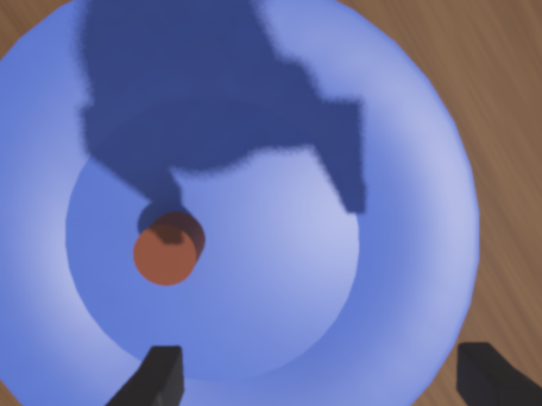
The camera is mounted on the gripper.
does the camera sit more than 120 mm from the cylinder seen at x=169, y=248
Yes.
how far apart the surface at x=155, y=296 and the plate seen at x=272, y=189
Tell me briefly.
Roughly 86 mm in a straight line.
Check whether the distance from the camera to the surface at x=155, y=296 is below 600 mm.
Yes.
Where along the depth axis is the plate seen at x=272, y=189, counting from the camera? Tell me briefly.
252 mm, roughly.
